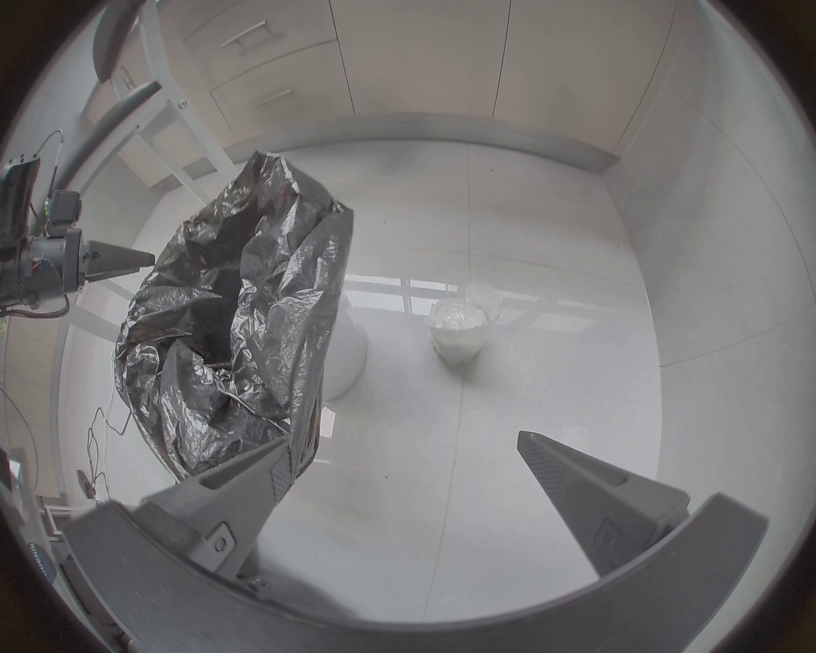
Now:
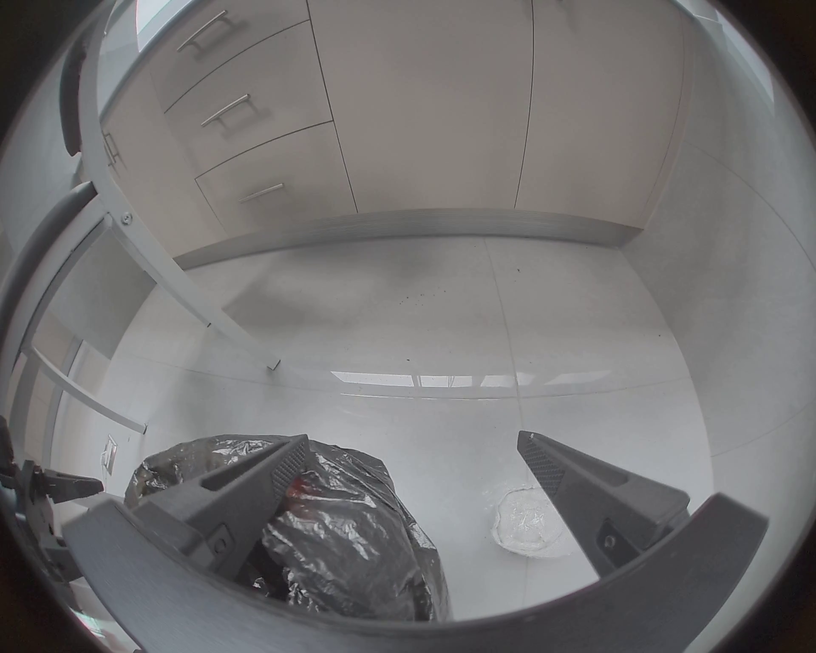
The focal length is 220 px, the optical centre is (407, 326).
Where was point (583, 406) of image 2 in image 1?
[525, 272]
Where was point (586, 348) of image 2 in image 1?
[538, 233]
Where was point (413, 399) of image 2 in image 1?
[383, 247]
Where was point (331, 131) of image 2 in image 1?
[335, 47]
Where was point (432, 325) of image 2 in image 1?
[407, 200]
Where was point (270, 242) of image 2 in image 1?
[274, 145]
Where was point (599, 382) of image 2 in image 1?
[545, 259]
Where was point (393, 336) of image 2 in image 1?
[374, 207]
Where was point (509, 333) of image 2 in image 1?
[470, 211]
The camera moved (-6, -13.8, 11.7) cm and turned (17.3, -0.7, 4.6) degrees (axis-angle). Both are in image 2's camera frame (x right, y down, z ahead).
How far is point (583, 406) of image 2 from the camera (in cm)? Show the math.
In image 1: (525, 272)
Lens distortion: too large to triangulate
Estimated depth ≈ 29.8 cm
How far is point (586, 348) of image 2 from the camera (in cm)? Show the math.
In image 1: (538, 233)
Lens distortion: too large to triangulate
Estimated depth ≈ 35.5 cm
